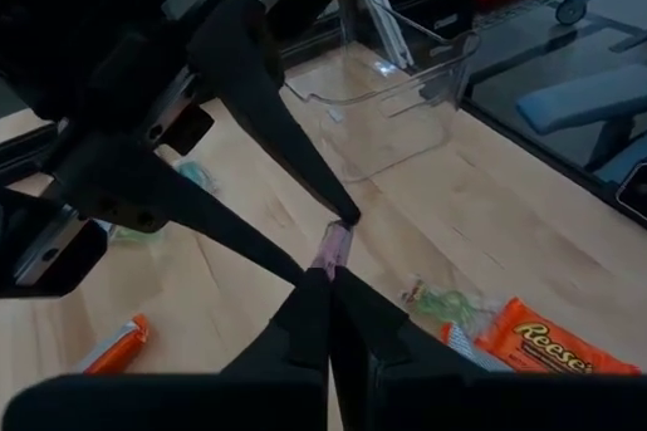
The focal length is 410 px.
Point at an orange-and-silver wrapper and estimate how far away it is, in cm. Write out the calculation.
Position in the image: (117, 351)
Edges: (105, 339), (129, 363)
Size in the image = sqrt((129 - 105)**2 + (363 - 339)**2) = 34 px
Real size ~ 2.8 cm
Depth = focal length * real size / size in the image = 410 * 2.8 / 34 = 33.8 cm
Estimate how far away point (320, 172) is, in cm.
12.9
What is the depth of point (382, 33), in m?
0.553
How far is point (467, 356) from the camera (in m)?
0.270
